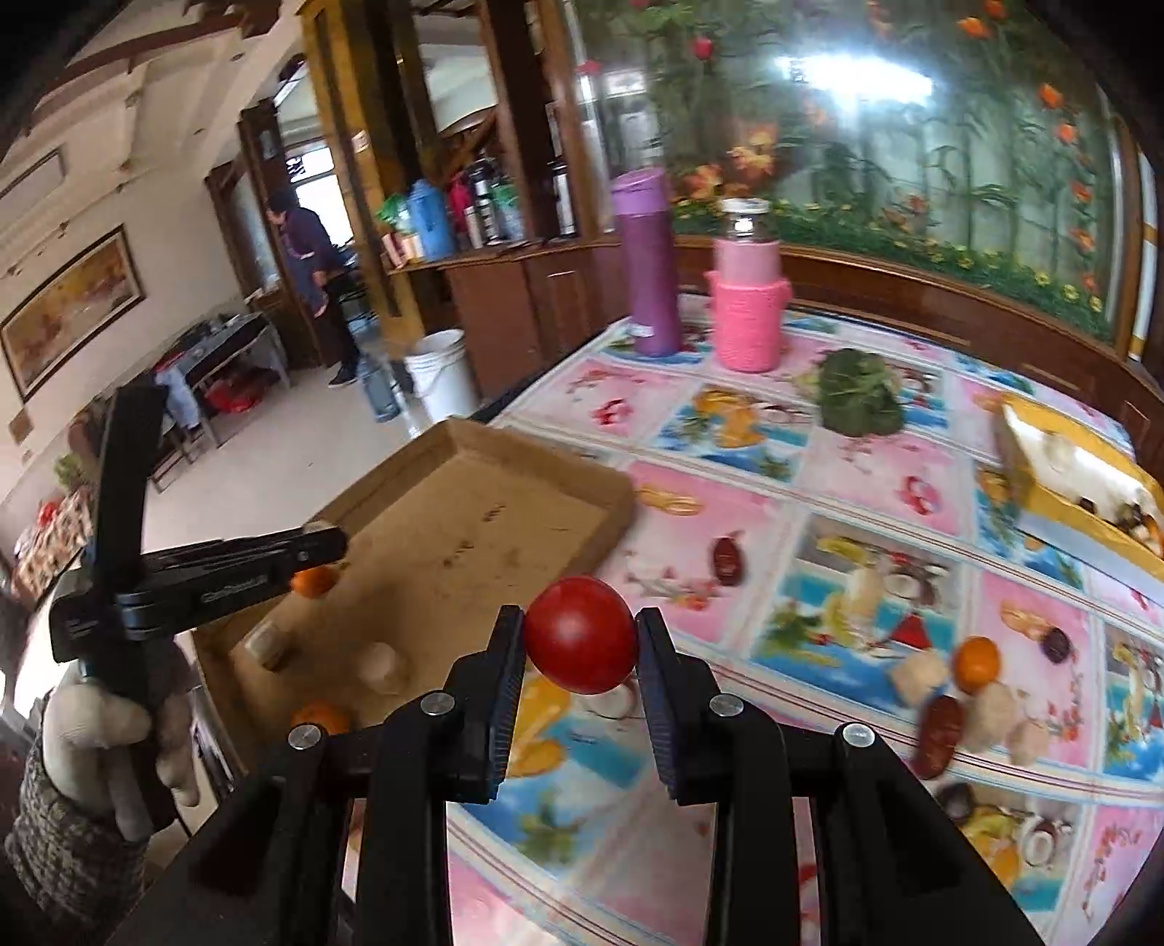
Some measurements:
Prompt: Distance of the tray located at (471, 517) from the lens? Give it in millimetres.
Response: 339mm

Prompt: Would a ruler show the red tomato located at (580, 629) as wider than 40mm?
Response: no

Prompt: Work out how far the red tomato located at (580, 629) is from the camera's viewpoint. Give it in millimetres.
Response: 110mm

